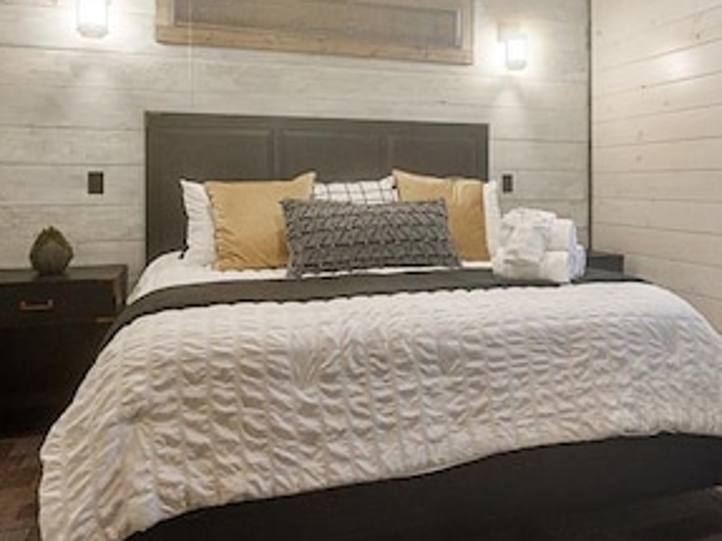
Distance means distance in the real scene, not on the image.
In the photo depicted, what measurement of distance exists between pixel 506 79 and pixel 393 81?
70 cm

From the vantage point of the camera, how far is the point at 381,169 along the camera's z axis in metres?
3.53

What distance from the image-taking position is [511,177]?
12.5 ft

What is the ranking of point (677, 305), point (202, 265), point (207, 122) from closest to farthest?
point (677, 305) < point (202, 265) < point (207, 122)

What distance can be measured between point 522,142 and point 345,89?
3.61 feet

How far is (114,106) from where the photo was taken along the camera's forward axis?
327 centimetres

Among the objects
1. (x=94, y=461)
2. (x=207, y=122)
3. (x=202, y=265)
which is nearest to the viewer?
(x=94, y=461)

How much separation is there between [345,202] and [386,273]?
534 mm

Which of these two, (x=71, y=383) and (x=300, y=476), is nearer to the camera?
(x=300, y=476)

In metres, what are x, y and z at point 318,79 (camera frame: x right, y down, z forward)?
(-0.22, -1.04, 3.47)

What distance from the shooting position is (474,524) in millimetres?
1813

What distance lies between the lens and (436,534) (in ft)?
5.87

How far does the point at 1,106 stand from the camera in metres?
3.16

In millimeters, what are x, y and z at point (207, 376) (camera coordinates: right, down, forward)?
(-337, 226, 1592)

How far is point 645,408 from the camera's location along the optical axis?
6.03 feet

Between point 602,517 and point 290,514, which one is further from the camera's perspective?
point 602,517

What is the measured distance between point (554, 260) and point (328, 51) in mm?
1894

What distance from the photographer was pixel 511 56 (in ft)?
11.9

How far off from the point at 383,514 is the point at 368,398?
0.29 meters

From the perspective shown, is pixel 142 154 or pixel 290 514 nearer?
pixel 290 514

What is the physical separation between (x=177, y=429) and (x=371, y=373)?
453 millimetres

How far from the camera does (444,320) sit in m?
1.76

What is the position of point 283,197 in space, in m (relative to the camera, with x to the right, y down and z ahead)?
(-0.33, -0.34, 2.91)
